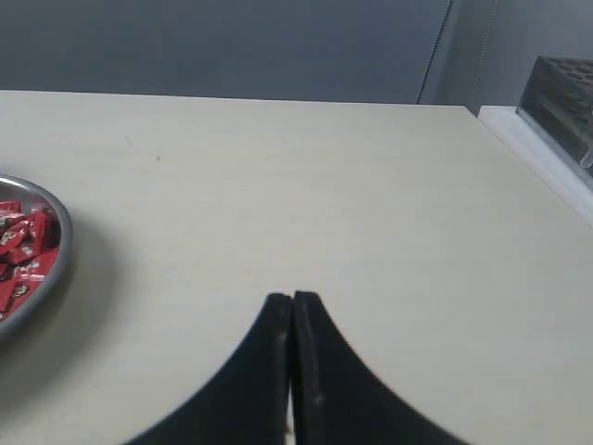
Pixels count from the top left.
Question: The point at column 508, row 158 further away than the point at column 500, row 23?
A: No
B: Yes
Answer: A

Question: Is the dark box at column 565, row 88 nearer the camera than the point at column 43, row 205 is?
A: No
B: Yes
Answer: A

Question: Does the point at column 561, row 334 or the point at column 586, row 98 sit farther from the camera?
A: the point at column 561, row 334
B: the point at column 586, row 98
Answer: B

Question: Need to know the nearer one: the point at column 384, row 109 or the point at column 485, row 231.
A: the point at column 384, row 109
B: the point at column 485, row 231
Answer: B

